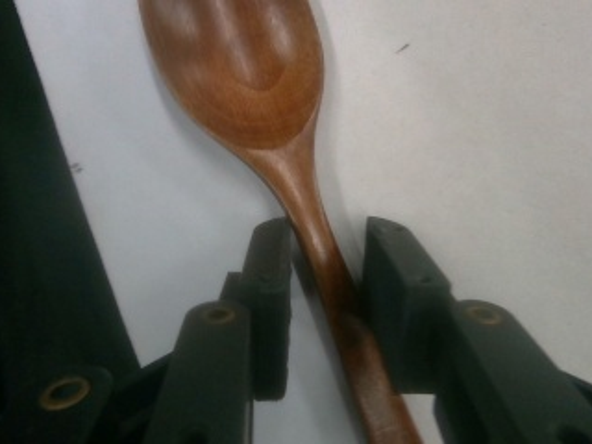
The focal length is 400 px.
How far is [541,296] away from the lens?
11.1 centimetres

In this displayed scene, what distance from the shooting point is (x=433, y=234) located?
11.2 cm

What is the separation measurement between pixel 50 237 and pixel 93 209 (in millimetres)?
17

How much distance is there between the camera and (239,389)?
0.051 meters

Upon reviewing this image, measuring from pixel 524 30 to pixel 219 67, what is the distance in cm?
8.6

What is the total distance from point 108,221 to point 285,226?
5.7cm

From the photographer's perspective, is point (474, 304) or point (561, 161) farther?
point (561, 161)

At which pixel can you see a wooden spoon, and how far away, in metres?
(256, 87), 0.088 metres

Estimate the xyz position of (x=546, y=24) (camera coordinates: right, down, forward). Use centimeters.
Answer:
(6.9, -5.5, 11.1)

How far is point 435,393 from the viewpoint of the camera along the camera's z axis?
0.071 meters

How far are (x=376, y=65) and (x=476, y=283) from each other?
67 millimetres

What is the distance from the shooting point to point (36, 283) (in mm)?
119

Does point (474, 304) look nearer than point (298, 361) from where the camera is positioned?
Yes

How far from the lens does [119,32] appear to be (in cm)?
11.4

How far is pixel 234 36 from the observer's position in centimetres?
8.7

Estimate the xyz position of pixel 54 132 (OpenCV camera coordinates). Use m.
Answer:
(-0.071, -0.026, 0.116)

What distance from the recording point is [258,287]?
6.9 centimetres

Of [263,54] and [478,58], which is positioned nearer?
[263,54]
